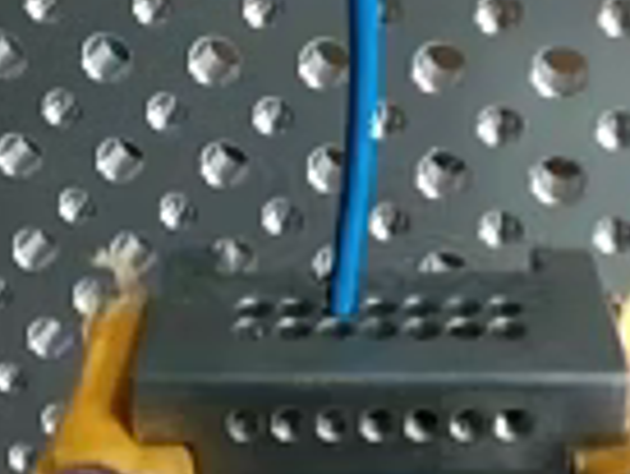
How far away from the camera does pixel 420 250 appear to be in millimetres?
250

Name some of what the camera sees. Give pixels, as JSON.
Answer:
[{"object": "grey connector", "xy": [379, 338]}]

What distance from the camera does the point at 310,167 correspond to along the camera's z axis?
0.812ft

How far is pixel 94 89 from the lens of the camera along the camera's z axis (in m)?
0.249

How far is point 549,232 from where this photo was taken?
24.3 cm

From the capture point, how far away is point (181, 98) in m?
0.246

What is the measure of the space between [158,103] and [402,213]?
0.048 metres

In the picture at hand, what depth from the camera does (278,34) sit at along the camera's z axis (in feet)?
0.773

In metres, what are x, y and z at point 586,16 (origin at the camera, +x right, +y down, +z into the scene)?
(0.044, -0.036, 0.222)

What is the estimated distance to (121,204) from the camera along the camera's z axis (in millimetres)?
260

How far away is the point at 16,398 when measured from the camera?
28.8 centimetres

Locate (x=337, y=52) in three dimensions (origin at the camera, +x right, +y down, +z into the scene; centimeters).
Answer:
(0.4, -3.2, 23.8)

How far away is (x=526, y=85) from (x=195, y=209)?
0.068 m
